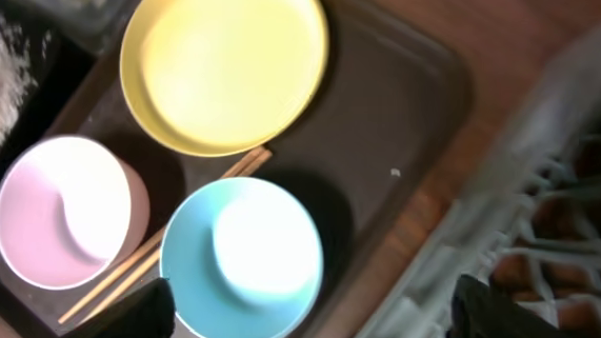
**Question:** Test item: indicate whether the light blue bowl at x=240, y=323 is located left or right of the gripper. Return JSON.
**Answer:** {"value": "left"}

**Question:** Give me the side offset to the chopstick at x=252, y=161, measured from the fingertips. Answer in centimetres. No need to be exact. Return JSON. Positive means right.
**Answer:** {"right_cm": -5}

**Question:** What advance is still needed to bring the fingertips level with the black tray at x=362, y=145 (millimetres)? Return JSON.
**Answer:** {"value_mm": 202}

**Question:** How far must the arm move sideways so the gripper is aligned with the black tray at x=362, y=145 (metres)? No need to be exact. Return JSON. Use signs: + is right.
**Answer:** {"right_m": 0.05}

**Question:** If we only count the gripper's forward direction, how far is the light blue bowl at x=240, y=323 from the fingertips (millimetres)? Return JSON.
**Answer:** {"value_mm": 122}

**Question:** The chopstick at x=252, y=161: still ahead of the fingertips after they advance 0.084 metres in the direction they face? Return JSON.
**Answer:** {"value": true}

